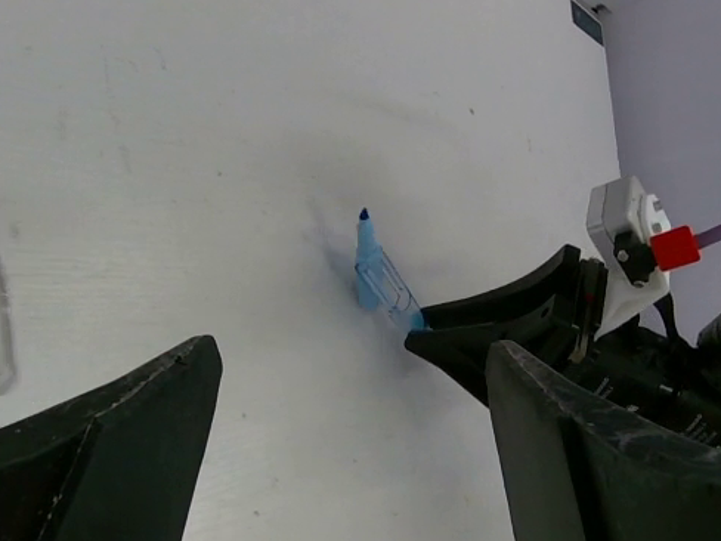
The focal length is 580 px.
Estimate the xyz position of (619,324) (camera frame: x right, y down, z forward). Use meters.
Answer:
(0.140, 0.029, 0.308)

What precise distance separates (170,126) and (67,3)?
7.2 cm

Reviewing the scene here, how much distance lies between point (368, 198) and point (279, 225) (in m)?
0.088

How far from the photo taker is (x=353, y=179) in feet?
1.360

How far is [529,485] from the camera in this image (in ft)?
0.359

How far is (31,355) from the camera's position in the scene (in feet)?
0.827

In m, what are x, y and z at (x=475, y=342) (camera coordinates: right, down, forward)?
(0.072, 0.045, 0.362)

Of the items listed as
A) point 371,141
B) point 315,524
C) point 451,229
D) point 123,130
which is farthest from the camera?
point 451,229

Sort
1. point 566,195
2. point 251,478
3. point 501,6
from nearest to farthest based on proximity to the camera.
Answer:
point 251,478
point 501,6
point 566,195

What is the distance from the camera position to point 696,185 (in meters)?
0.809

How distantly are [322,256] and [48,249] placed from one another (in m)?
0.169

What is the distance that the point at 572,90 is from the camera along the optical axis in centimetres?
72.8

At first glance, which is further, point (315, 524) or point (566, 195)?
point (566, 195)

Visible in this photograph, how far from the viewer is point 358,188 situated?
417 millimetres

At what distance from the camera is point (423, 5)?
50.4 cm

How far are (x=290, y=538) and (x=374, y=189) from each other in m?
0.242

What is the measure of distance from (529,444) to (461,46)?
1.643 feet

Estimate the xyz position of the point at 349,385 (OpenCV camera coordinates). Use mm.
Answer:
(-7, 77, 389)

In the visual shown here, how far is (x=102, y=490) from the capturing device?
3.48 inches

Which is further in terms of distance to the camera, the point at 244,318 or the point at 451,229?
the point at 451,229

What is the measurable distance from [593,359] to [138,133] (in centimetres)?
27.3

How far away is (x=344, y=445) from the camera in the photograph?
379mm

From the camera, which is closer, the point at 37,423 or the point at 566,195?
the point at 37,423
